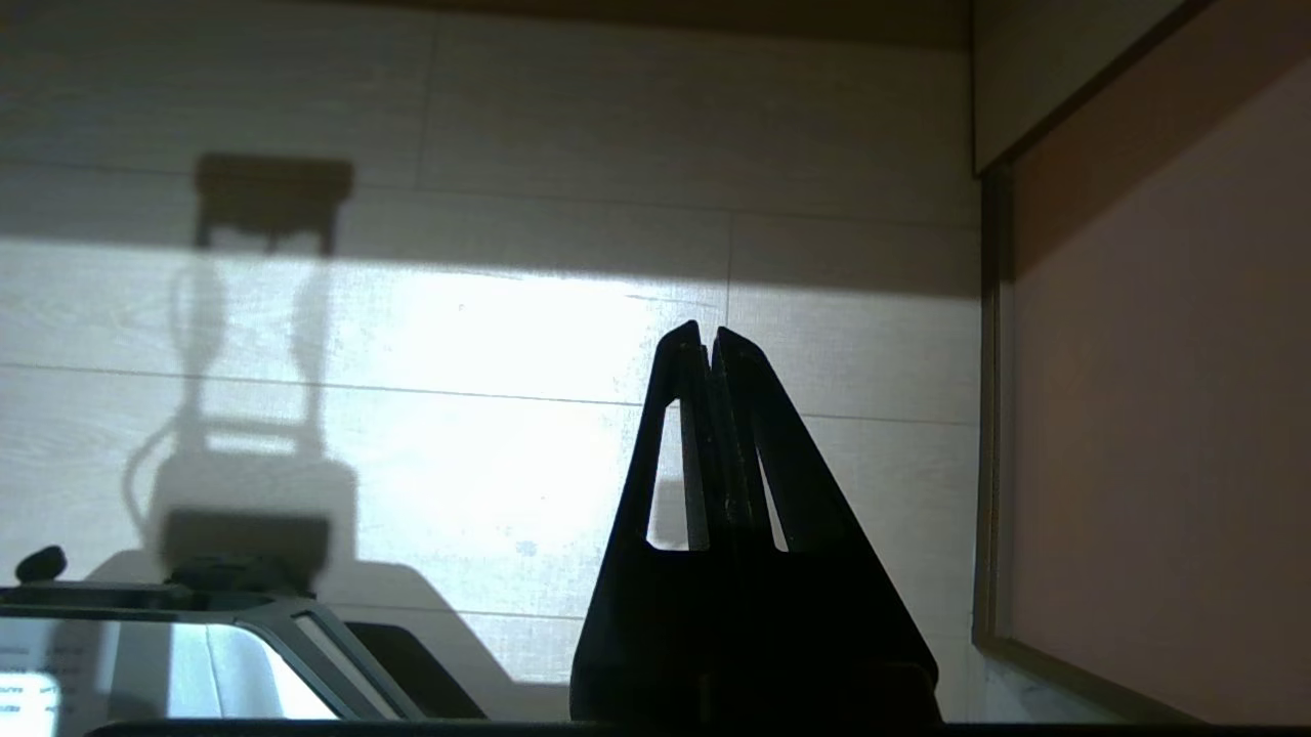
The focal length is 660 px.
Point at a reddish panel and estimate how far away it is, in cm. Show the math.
Location: (1157, 408)
Edges: (1154, 51), (1154, 697)
Size in pixels = 697 − 51 = 646 px
Real size ≈ 43.3 cm
Distance = focal length × real size ÷ size in pixels = 660 × 43.3 ÷ 646 = 44.2 cm
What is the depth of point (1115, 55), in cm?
46.9
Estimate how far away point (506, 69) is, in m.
0.67
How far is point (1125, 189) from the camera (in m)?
0.48
